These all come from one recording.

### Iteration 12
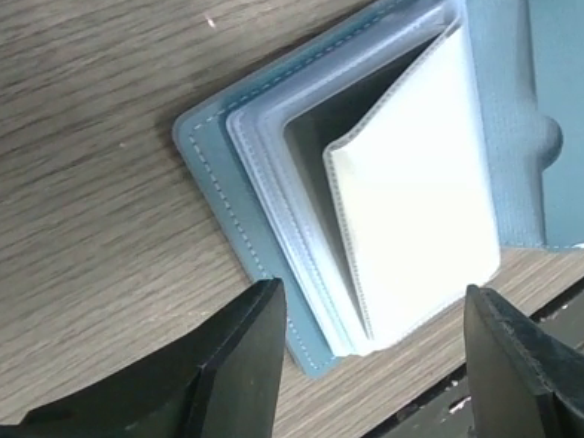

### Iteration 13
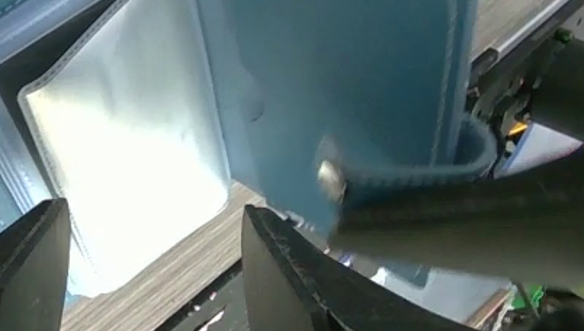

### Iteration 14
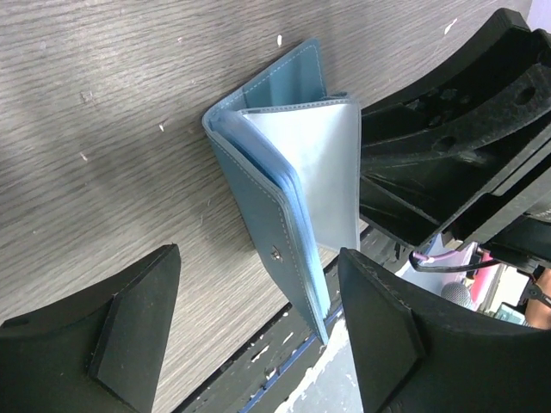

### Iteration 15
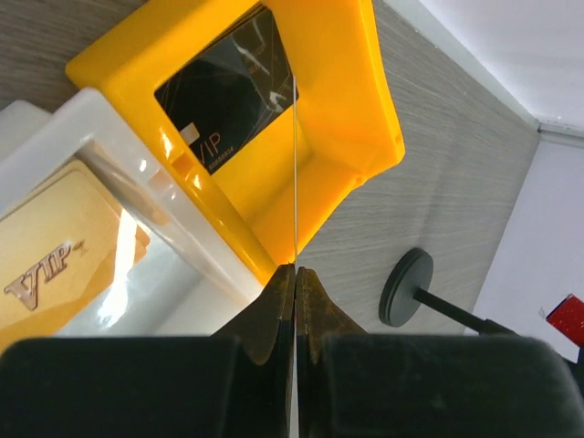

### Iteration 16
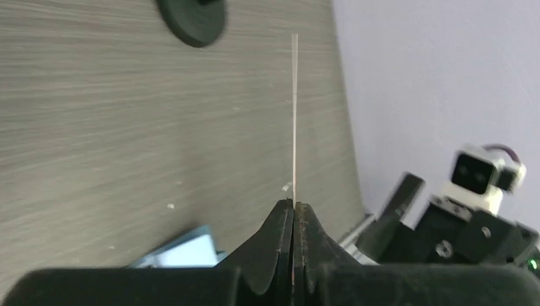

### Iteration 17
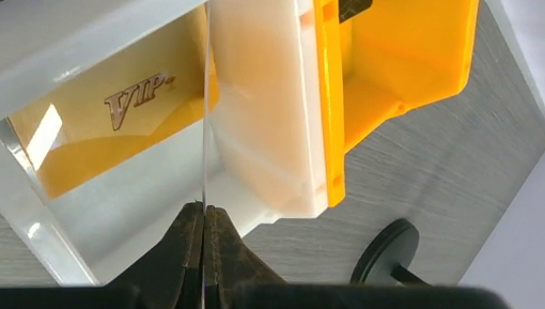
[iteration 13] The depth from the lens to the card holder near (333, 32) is 0.145m.
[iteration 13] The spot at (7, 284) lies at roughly 0.087m from the camera.
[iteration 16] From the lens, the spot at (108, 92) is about 0.388m away.
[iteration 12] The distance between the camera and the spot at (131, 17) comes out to 0.134m.
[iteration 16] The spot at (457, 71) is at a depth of 0.722m.
